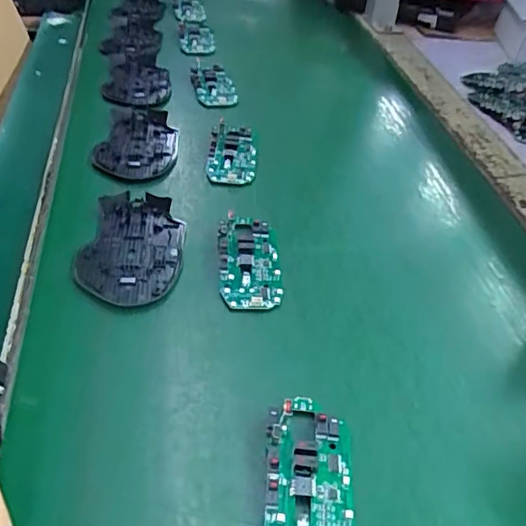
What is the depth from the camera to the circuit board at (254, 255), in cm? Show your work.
Opposite edges: (249, 217), (252, 310)
True span across the line of sight: about 6.8 cm
Span in pixels = sqrt((252 - 249)^2 + (310 - 217)^2) = 93 px
Focal length: about 540 px
Depth = focal length * true span / span in pixels = 540 * 6.8 / 93 = 39.5 cm
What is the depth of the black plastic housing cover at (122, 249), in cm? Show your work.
Opposite edges: (127, 190), (127, 308)
True span across the line of sight: about 8.9 cm
Span in pixels = 308 - 190 = 118 px
Depth = focal length * true span / span in pixels = 540 * 8.9 / 118 = 40.7 cm
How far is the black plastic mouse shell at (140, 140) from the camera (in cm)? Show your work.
Opposite edges: (93, 149), (178, 149)
True span across the line of sight: about 8.0 cm
Span in pixels = 178 - 93 = 85 px
Depth = focal length * true span / span in pixels = 540 * 8.0 / 85 = 50.8 cm
